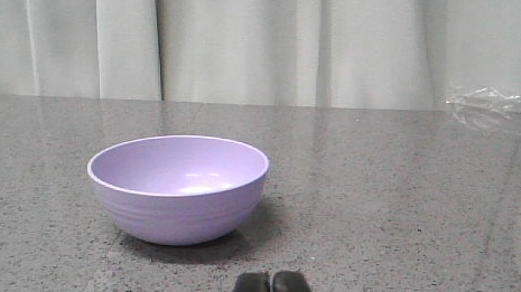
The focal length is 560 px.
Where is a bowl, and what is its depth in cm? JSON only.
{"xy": [220, 172], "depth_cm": 47.1}
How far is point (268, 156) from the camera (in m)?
0.623
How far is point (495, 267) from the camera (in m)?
0.399
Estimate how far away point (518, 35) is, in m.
0.818
